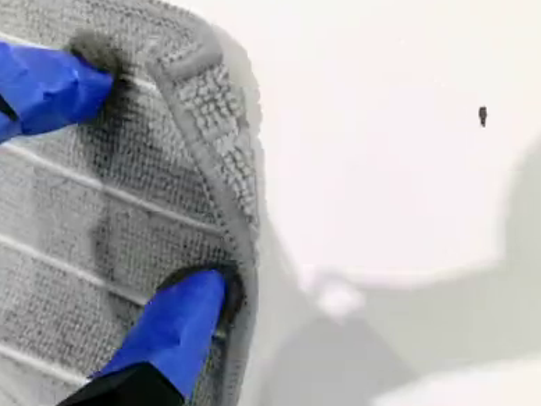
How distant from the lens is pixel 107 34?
0.133 meters

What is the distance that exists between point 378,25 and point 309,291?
0.057 meters

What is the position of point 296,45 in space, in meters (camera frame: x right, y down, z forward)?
(0.005, -0.030, 0.121)

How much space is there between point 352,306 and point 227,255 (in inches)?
1.13

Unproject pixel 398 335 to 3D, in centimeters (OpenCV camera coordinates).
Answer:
(2.7, 2.8, 13.1)

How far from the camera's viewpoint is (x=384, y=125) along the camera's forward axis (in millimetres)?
119

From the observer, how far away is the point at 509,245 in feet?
0.384

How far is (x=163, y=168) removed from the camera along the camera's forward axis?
0.437 ft

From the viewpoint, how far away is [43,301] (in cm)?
15.1

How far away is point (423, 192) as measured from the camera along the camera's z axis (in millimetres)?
120

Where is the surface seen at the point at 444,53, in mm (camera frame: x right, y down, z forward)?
(30, -26, 111)

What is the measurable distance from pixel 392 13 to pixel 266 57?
2.6 centimetres

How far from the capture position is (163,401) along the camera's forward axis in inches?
3.90

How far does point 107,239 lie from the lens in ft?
0.468

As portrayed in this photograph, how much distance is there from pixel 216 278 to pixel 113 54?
52 millimetres

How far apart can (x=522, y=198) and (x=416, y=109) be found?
0.024 meters

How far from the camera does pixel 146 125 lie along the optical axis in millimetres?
133

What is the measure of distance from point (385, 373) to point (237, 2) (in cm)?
8.3
